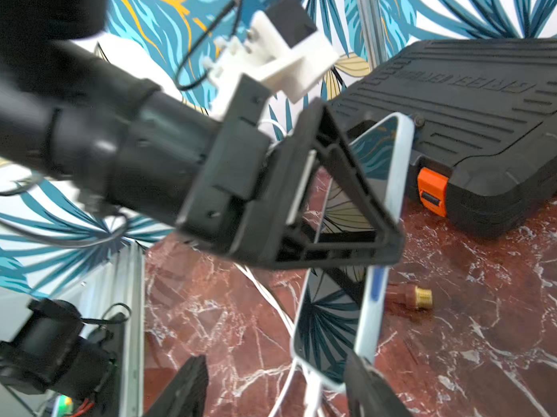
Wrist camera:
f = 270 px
How far to the left or right of where the gripper is pointing is the black tool case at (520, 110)?
=> right by 271 mm
How far to the left or right of where the gripper is pointing is the phone?
=> right by 32 mm
In the gripper's camera frame: up or down to point at the black tool case?
=> up
Estimate how much forward motion is left before the fingertips come level with the black tool case.
=> roughly 257 mm
How far is it, along the gripper's heading, from the fingertips to the phone?
=> roughly 39 mm
